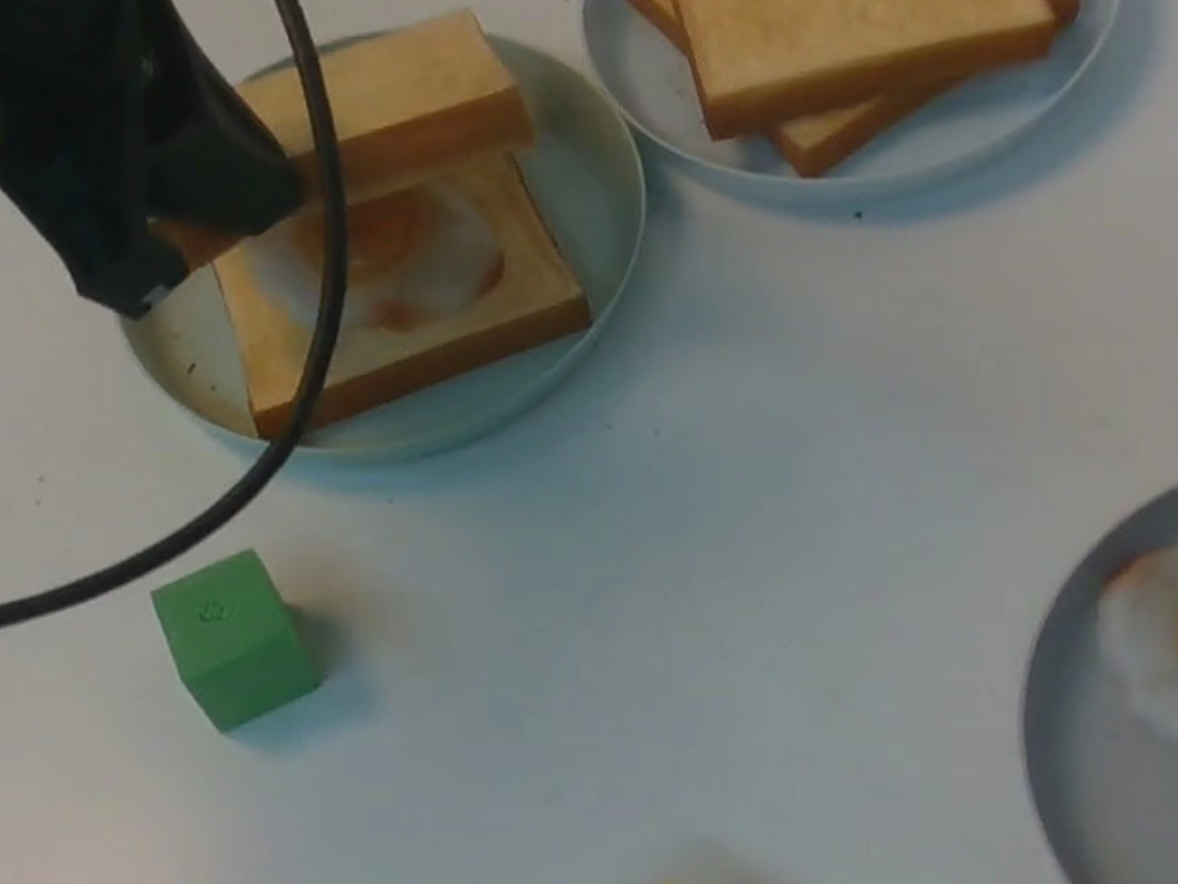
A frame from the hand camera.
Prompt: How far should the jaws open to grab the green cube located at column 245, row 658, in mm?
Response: The real-world width of the green cube located at column 245, row 658 is close to 36 mm.

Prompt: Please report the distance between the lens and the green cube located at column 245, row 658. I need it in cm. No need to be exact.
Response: The green cube located at column 245, row 658 appears at a camera distance of 51 cm.

